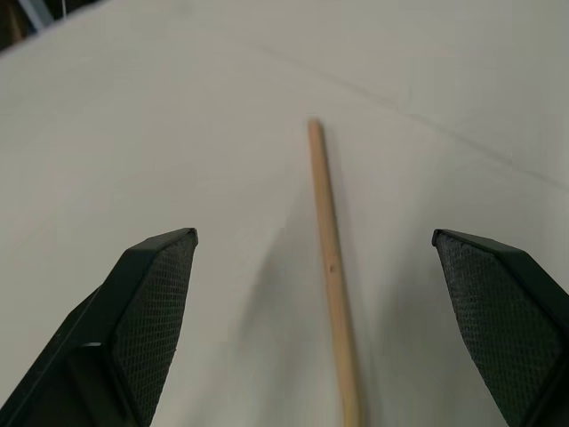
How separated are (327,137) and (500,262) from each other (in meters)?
0.126

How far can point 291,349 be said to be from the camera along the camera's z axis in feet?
0.410

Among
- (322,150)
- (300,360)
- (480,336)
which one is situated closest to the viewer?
(480,336)

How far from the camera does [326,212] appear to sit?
0.158m

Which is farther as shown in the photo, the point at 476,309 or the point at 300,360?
the point at 300,360

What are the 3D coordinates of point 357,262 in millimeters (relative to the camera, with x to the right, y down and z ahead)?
(30, 20, 144)

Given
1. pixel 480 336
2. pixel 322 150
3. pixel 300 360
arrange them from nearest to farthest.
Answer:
pixel 480 336, pixel 300 360, pixel 322 150

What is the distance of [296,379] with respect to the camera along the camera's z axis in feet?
0.391

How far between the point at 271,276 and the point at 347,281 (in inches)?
1.19

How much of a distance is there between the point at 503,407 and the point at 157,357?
0.071 m

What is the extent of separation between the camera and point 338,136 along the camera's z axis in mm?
185

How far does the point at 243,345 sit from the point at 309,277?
0.036 meters

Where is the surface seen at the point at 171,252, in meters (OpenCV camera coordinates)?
(-0.026, 0.009, 0.082)

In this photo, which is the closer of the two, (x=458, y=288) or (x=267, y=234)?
(x=458, y=288)

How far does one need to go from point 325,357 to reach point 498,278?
0.069 metres

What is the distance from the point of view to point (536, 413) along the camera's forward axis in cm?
6.1

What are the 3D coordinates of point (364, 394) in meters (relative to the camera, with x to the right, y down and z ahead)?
(0.027, 0.060, 0.117)

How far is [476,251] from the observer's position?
80mm

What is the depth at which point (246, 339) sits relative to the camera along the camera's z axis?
0.126 metres

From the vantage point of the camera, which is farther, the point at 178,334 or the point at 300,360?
the point at 300,360

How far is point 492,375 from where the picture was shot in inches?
2.92

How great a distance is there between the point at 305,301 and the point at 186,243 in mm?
60

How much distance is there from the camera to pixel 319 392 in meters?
0.117
